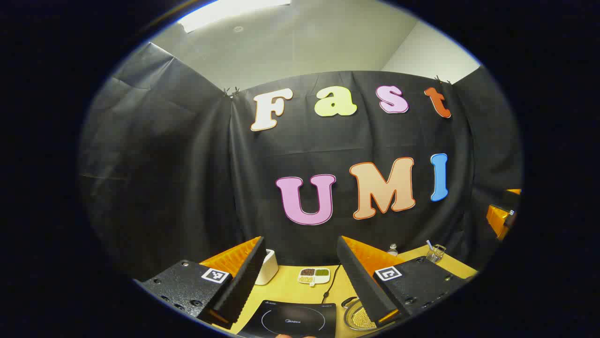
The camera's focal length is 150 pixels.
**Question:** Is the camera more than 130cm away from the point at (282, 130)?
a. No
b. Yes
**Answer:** a. No

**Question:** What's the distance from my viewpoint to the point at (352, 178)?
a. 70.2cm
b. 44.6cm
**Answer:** a. 70.2cm

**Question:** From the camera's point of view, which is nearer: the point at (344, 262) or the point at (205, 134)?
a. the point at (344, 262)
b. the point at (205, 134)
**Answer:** a. the point at (344, 262)

